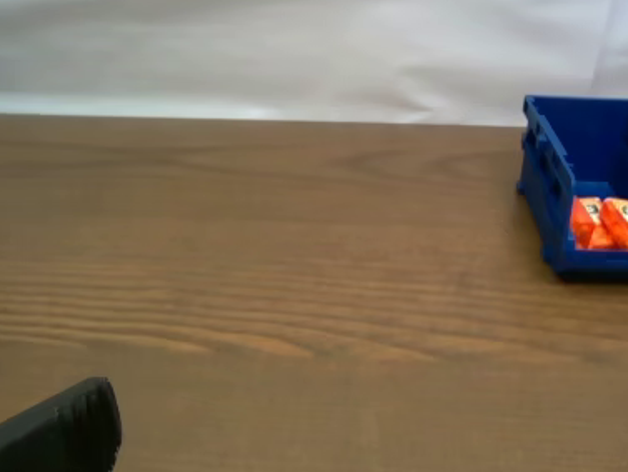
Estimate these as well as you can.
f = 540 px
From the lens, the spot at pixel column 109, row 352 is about 13.1 inches away.
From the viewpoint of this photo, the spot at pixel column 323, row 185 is 19.2 inches away.
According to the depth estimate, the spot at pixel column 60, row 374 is 12.6 inches from the camera.
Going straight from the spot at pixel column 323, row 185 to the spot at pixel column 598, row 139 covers 9.7 inches.
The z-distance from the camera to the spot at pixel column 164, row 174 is 20.3 inches.
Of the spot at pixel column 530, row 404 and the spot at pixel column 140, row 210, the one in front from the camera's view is the spot at pixel column 530, row 404.
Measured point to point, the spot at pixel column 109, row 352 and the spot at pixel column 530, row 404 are 9.6 inches apart.
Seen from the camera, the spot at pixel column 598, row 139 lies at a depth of 17.6 inches.
